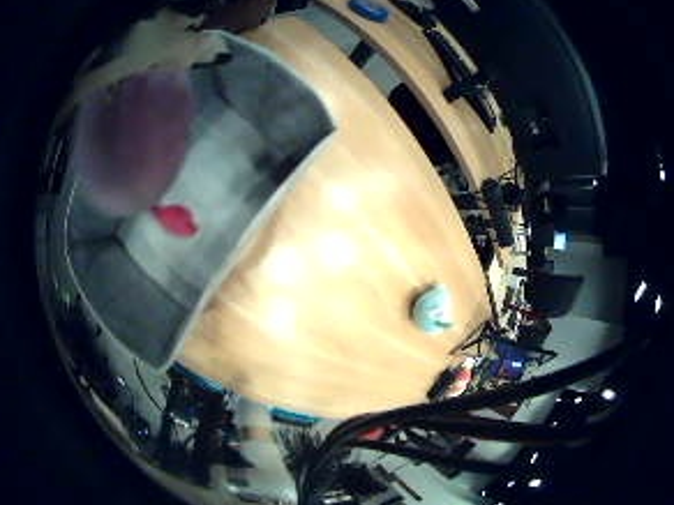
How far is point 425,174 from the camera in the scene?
37.9 centimetres

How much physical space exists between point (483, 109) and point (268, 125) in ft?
2.283

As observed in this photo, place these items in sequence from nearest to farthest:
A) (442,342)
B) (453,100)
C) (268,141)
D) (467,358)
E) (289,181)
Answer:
(289,181), (268,141), (453,100), (442,342), (467,358)

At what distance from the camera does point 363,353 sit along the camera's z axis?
40.7 cm

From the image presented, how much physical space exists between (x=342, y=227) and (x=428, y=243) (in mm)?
248

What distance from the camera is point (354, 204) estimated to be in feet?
1.065

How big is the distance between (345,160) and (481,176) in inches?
17.26

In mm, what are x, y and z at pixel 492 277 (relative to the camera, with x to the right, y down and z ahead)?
(837, 175, 731)

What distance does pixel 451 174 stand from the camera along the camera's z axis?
4.172 feet

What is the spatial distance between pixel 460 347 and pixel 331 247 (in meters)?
0.872

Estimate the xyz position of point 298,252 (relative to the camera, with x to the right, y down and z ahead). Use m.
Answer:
(-0.067, 0.001, 0.305)

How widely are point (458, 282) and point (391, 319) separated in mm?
296

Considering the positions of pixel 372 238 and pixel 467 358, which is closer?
pixel 372 238

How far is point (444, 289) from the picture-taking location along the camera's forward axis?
413 millimetres

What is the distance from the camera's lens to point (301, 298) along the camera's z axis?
0.323 metres

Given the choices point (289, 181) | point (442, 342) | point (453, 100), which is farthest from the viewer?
point (442, 342)

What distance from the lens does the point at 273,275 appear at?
0.297 m

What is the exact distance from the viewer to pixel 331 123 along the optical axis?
5.27 inches

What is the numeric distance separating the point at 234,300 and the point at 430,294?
1.388 ft

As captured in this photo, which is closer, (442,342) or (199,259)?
(199,259)

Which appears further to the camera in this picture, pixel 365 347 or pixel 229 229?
pixel 365 347

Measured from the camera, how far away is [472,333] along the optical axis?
0.760m

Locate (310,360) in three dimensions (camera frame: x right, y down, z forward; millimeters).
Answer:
(-60, 241, 356)
